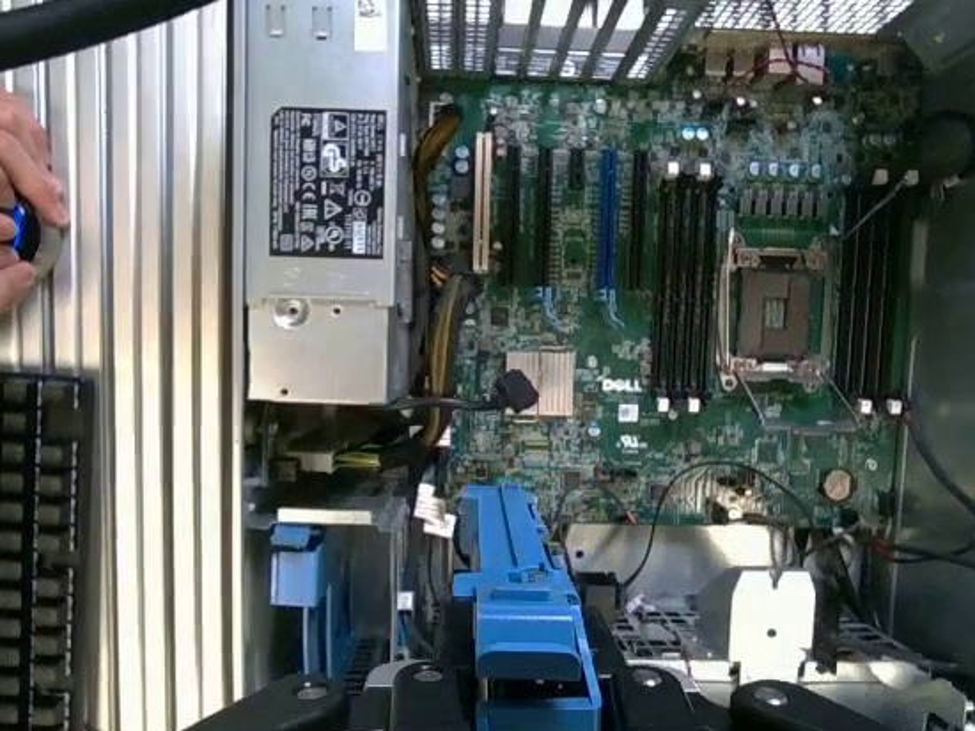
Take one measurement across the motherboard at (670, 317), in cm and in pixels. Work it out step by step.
Real span ≈ 29.9 cm
Endpoints: (668, 520), (674, 66)
Apparent span = √((674 − 668)² + (520 − 66)²) = 454 px
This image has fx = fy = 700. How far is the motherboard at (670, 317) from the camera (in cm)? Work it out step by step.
Distance from the camera = focal length × real span / apparent span = 700 × 29.9 / 454 = 46.1 cm
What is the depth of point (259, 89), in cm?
30.1
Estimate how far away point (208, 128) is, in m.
0.468
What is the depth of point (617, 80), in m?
0.442
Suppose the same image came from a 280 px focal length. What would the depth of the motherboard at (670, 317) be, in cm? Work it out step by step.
Distance from the camera = focal length × real span / apparent span = 280 × 29.9 / 454 = 18.4 cm
